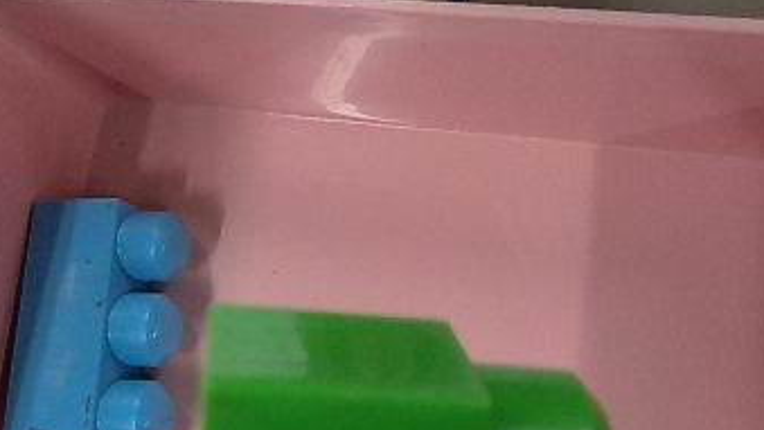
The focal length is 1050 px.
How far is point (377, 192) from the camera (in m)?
0.401
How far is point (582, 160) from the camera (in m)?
0.380
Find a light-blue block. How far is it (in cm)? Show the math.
Position in the image: (95, 318)
Edge pixels: (19, 322), (181, 337)
Apparent size = sqrt((181 - 19)^2 + (337 - 322)^2) = 163 px
True size: about 6.1 cm
Depth = focal length * true size / apparent size = 1050 * 6.1 / 163 = 39.3 cm
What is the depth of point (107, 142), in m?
0.444
